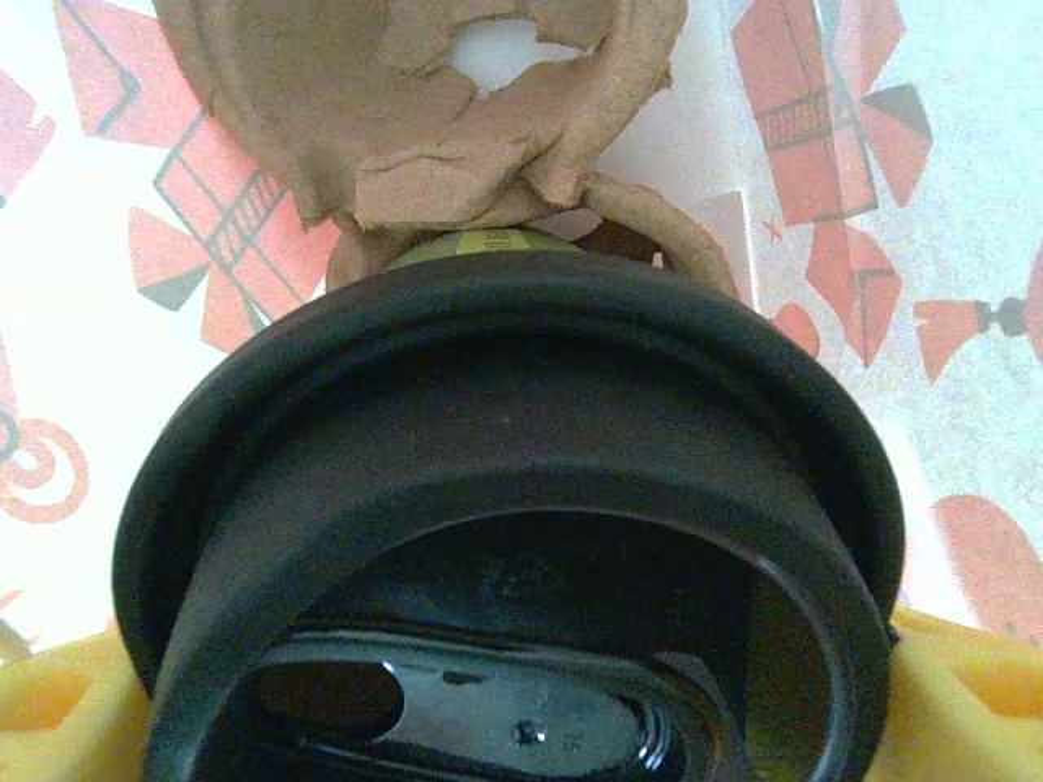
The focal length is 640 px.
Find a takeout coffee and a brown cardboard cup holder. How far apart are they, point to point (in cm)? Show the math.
Takeout coffee: at (506, 440), depth ≈ 5.7 cm
Brown cardboard cup holder: at (424, 98), depth ≈ 15.1 cm
Difference in the image plane ≈ 7.7 cm
Depth difference = 15.1 − 5.7 = 9.4 cm
Distance = √(difference in the image plane² + depth difference²) = √(7.7² + 9.4²) = 12.2 cm
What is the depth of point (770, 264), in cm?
18.7
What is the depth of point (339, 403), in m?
0.067
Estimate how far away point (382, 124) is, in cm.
14.8
